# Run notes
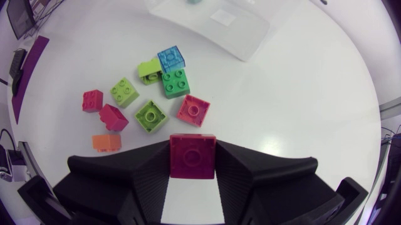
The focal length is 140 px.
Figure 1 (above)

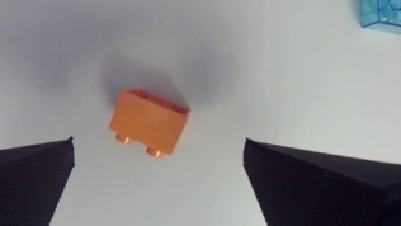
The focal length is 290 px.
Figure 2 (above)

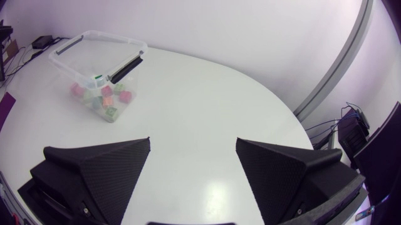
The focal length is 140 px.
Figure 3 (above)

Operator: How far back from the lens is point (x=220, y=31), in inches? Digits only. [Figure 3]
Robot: 23
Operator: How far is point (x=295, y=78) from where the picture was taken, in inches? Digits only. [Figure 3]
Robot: 27
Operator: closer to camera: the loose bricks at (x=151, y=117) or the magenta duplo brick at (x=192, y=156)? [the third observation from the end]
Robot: magenta duplo brick
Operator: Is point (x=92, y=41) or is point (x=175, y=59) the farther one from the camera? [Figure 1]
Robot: point (x=92, y=41)
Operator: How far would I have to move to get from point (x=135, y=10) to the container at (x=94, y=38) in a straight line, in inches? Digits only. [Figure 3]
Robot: 12
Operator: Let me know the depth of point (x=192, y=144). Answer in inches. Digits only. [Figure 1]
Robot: 4
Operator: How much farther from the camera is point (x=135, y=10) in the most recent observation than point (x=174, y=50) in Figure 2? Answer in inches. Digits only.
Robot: 15
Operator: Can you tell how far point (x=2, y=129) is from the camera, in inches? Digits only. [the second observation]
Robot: 6
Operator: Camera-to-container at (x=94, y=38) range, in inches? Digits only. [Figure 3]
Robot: 14
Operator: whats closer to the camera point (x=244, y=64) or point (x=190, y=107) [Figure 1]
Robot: point (x=190, y=107)
